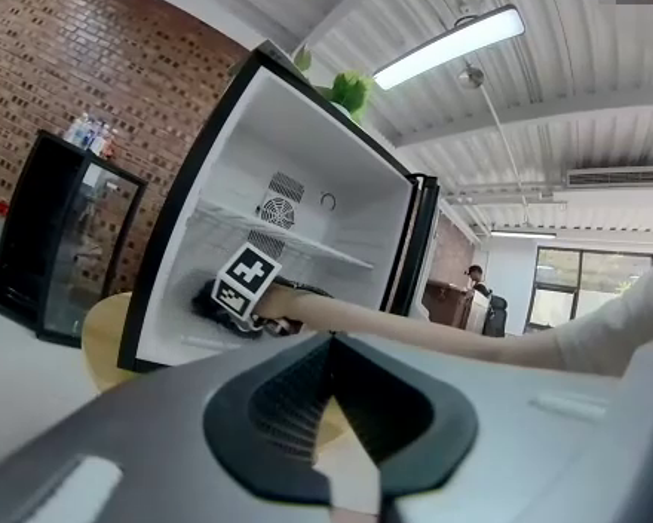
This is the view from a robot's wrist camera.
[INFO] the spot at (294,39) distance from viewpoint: 60 inches
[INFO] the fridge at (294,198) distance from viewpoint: 21 inches
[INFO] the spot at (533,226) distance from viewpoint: 130 inches
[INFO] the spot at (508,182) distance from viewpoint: 107 inches
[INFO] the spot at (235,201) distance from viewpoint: 18 inches
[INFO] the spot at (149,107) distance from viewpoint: 45 inches
